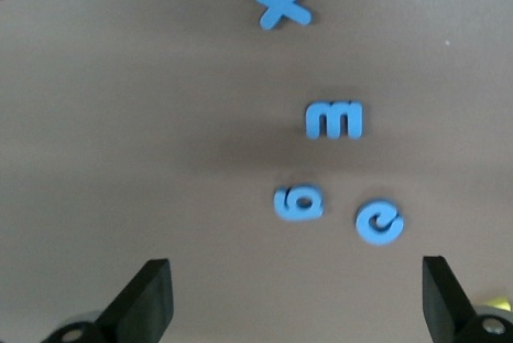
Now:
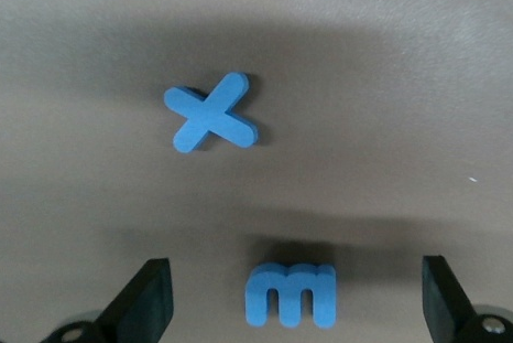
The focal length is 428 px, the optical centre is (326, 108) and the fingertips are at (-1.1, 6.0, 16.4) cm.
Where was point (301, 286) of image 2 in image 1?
[340, 111]
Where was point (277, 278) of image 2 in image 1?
[325, 106]
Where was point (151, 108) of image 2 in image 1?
[245, 2]
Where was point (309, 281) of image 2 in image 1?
[345, 107]
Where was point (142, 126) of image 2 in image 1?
[240, 13]
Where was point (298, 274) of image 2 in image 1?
[338, 103]
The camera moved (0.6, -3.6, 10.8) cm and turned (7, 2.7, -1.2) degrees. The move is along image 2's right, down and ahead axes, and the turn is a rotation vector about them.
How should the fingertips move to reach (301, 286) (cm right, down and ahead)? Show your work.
In image 1: (340, 111)
Lens distortion: small
With the camera's turn undone = (340, 111) rotated by (-7, -2.7, 1.2) degrees = (319, 164)
Disparity in y = 164 - 286 = -122 px
Pixels from centre = 164 - 108 = 56 px
Depth = (focal length × move down - pixels from centre × move ahead) / disparity = (428 × (-3.6) - 56 × 10.8) / (-122) = (-1540.8 - 604.8) / (-122) = -2145.6 / (-122) = 17.6 cm
Right of the camera = (x - centre x) × depth / focal length = (301 - 326) × 17.6 / 428 = -1.0 cm
Down from the camera = (y - centre y) × depth / focal length = (286 - 108) × 17.6 / 428 = 7.3 cm
From the fingertips = (right, down, depth) - fingertips = (-1.0, 7.3, 17.6) - (-1.1, 6.0, 16.4) = (0.1, 1.3, 1.2) cm
Is that point where the fingertips would close? maybe
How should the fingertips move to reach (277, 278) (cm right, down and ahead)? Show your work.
In image 1: (325, 106)
Lens distortion: small
With the camera's turn undone = (325, 106) rotated by (-7, -2.7, 1.2) degrees = (304, 158)
Disparity in y = 158 - 278 = -120 px
Pixels from centre = 158 - 108 = 50 px
Depth = (focal length × move down - pixels from centre × move ahead) / disparity = (428 × (-3.6) - 50 × 10.8) / (-120) = (-1540.8 - 540) / (-120) = -2080.8 / (-120) = 17.3 cm
Right of the camera = (x - centre x) × depth / focal length = (277 - 326) × 17.3 / 428 = -2.0 cm
Down from the camera = (y - centre y) × depth / focal length = (278 - 108) × 17.3 / 428 = 6.9 cm
From the fingertips = (right, down, depth) - fingertips = (-2.0, 6.9, 17.3) - (-1.1, 6.0, 16.4) = (-0.9, 0.9, 0.9) cm
Is that point where the fingertips would close? maybe
